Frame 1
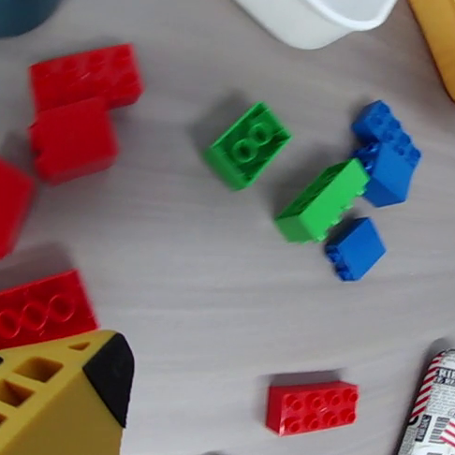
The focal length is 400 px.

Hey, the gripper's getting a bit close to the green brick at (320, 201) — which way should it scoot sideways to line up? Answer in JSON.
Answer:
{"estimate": "right"}
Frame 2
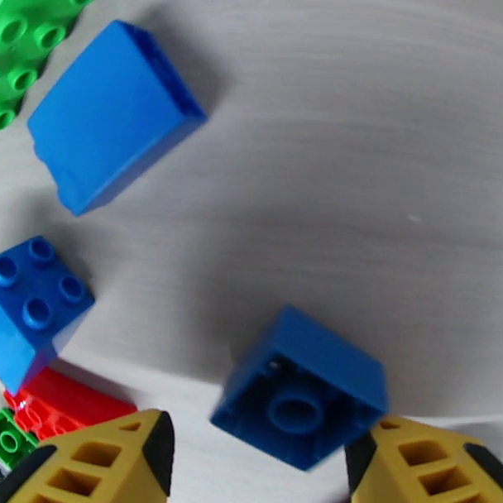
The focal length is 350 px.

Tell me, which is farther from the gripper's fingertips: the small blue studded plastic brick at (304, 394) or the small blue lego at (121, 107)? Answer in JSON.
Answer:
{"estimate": "small blue lego"}
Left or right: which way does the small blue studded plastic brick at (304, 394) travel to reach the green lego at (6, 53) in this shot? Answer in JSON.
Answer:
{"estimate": "left"}
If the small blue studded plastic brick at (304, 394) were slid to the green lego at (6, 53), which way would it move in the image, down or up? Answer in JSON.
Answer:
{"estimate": "up"}
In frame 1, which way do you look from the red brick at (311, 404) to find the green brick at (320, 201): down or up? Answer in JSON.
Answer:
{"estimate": "up"}
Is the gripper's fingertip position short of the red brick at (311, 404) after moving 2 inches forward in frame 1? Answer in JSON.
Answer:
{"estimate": true}
